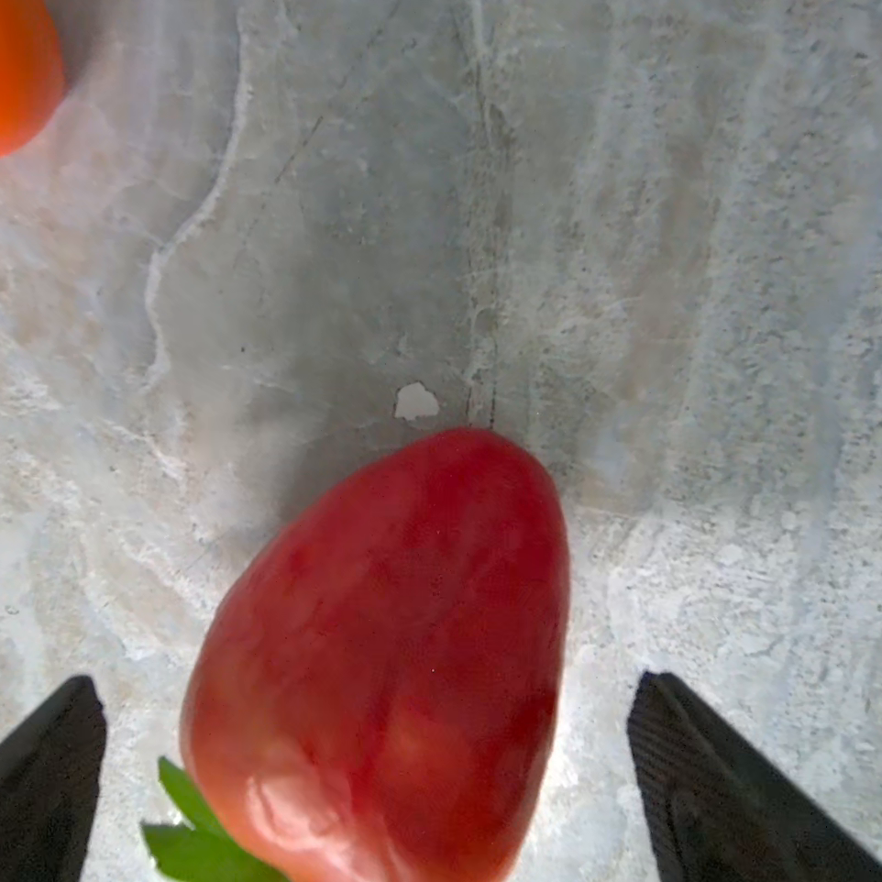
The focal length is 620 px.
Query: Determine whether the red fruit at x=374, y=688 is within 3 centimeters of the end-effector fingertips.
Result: yes
